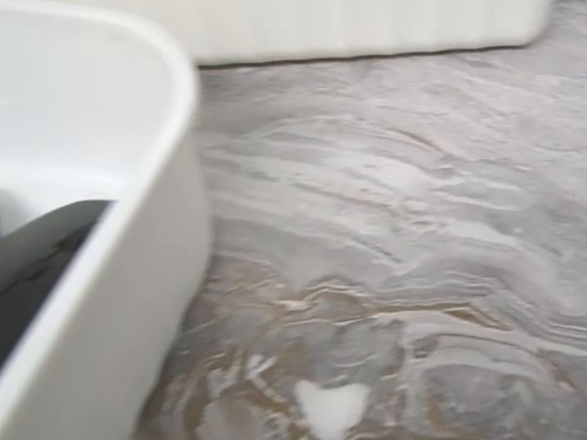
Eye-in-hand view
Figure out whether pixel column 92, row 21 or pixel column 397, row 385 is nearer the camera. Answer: pixel column 397, row 385
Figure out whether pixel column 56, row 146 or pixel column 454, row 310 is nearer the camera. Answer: pixel column 454, row 310
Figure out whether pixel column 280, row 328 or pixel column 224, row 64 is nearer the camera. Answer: pixel column 280, row 328
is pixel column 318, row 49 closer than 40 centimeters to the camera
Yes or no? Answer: Yes
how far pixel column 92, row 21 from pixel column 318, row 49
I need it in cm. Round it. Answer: 11
